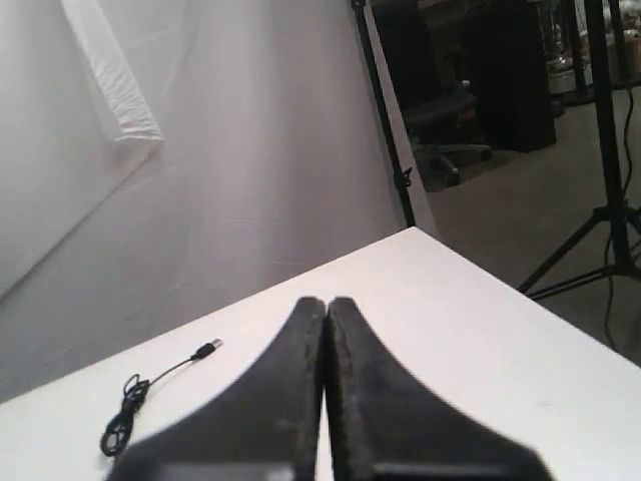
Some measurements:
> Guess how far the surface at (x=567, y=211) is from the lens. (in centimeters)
198.2
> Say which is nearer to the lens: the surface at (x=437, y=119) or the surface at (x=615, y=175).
surface at (x=615, y=175)
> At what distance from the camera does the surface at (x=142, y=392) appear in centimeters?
53.3
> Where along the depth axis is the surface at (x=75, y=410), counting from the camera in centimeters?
55.9
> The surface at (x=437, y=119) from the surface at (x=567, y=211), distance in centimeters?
97.9
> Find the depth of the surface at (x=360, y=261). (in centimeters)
68.3
